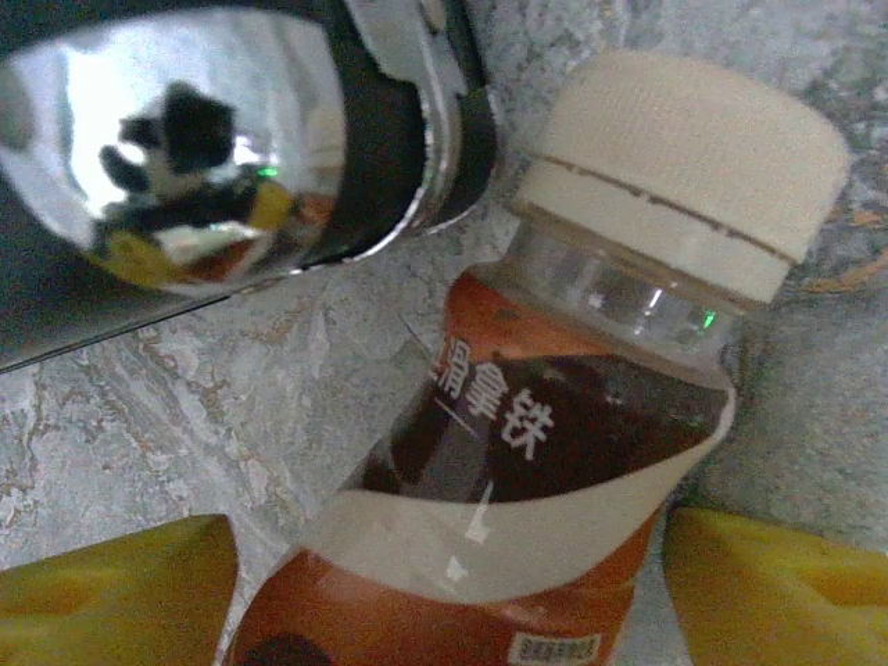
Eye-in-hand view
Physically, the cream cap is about 3 cm in length.
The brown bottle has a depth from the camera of 6 cm.
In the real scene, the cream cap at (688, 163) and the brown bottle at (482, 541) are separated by 4 cm, point to point.
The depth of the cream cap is 5 cm.
